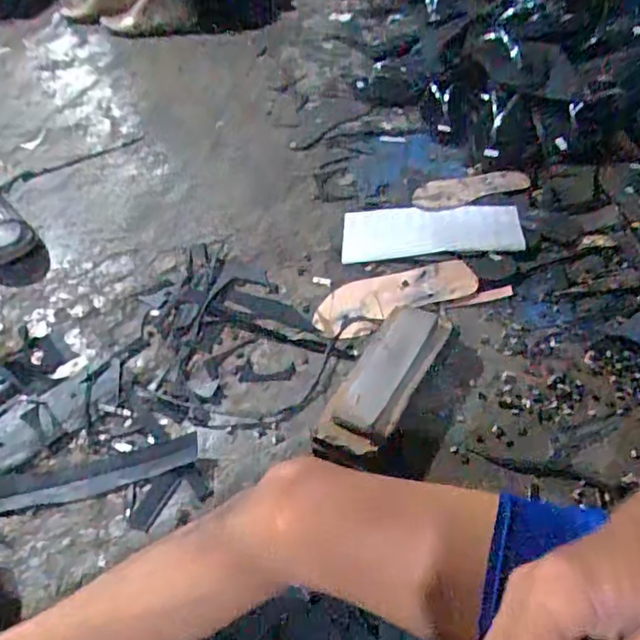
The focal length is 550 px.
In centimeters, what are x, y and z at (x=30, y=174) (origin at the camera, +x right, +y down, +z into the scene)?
(-51.7, -25.5, 109.7)

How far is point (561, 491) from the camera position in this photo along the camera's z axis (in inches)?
23.50

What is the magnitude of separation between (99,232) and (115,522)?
528 mm

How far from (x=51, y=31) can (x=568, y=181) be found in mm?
1160

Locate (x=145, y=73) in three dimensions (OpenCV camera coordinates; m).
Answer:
(-0.356, -0.509, 1.266)

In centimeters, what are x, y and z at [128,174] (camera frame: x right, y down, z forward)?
(-34.8, -26.4, 110.2)

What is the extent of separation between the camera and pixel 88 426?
0.74m

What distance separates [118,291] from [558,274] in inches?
26.71

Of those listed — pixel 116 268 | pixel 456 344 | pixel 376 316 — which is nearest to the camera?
pixel 456 344

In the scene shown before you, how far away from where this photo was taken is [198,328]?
85.5 centimetres

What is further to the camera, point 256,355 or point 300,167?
point 300,167

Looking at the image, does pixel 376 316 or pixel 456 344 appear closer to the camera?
pixel 456 344

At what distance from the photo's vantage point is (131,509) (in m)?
0.65

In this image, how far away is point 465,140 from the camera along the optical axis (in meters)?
1.13

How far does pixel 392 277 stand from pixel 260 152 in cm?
44.0

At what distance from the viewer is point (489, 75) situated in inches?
39.05

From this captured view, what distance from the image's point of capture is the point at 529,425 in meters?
0.67

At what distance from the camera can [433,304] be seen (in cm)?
81.5

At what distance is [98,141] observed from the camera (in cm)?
117.3

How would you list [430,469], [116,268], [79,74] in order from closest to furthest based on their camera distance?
1. [430,469]
2. [116,268]
3. [79,74]

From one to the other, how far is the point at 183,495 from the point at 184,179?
28.19 inches

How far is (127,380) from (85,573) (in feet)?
0.86

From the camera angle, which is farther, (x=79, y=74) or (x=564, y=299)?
(x=79, y=74)
